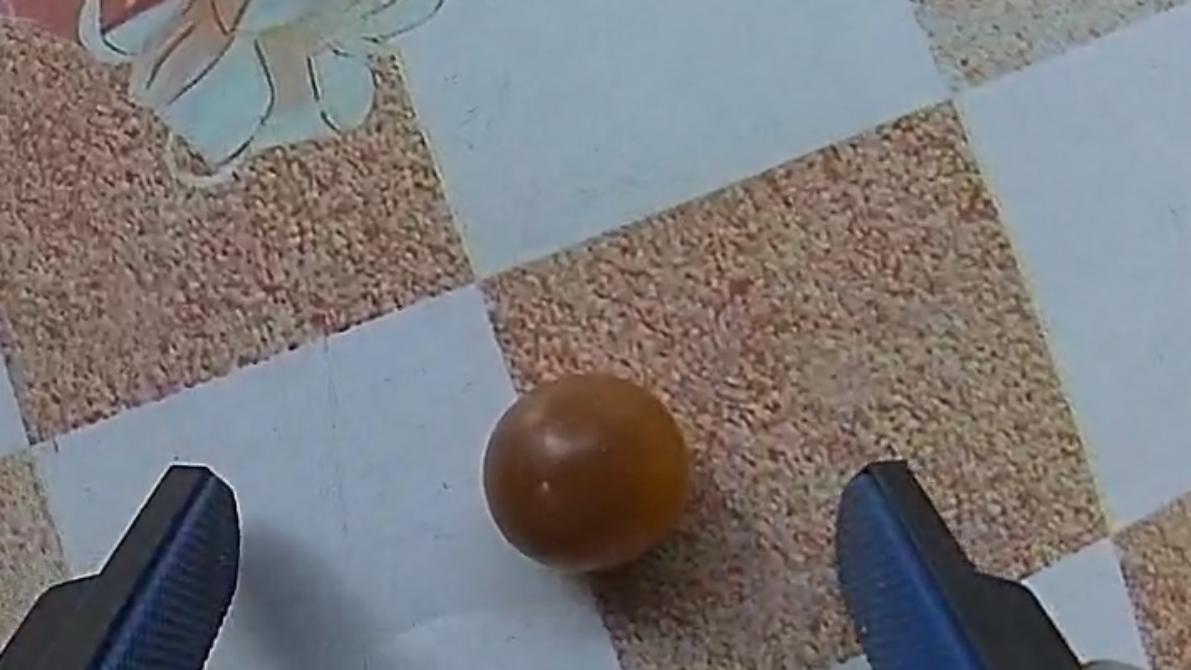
Exceeds 0.4 inches in width: the brown round fruit seen at x=581, y=462? Return a boolean.
true

What's the distance from my viewpoint to the brown round fruit seen at x=581, y=462, in inches?
4.2 inches

